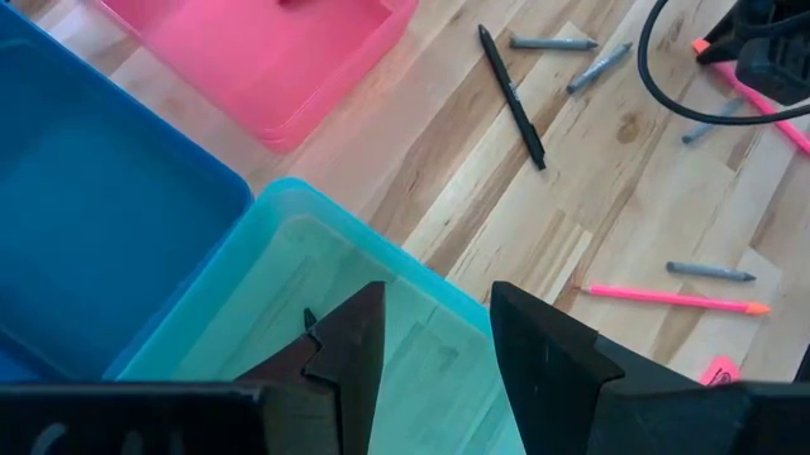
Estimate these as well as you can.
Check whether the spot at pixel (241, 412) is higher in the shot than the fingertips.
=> No.
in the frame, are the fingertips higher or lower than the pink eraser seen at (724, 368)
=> The fingertips are higher in the frame.
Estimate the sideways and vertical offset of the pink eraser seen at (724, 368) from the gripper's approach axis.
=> The sideways and vertical offset from the gripper's axis to the pink eraser seen at (724, 368) is 270 mm to the right and 182 mm down.
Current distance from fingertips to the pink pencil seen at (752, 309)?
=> The gap is 403 mm.
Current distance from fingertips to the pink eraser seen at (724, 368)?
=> The gap is 382 mm.
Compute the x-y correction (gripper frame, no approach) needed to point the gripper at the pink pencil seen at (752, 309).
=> You'd move 303 mm to the right and 137 mm down.
